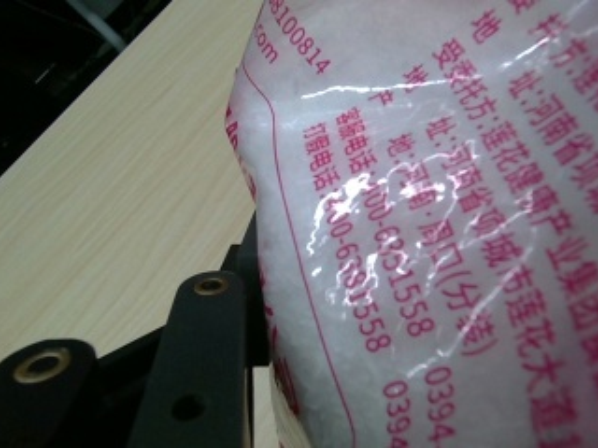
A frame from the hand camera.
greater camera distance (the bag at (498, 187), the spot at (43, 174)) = The spot at (43, 174).
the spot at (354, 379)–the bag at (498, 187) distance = 1.6 inches.
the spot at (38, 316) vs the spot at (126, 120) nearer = The spot at (38, 316).
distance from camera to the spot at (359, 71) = 3.4 inches.
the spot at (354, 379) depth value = 2.6 inches.
